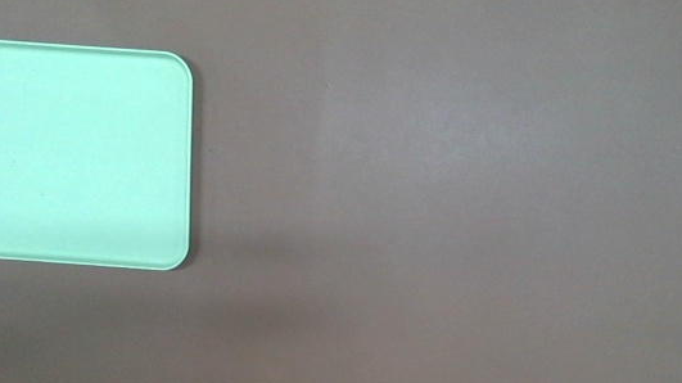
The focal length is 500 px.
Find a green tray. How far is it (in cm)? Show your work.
Location: (62, 142)
Endpoints: (54, 261), (69, 47)
Size in pixels = √((69 - 54)² + (261 - 47)²) = 215 px
Physical size ≈ 26.7 cm
Depth = focal length · physical size / size in pixels = 500 · 26.7 / 215 = 62.1 cm
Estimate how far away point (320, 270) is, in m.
0.64
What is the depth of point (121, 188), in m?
0.62
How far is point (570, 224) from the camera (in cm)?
62.2
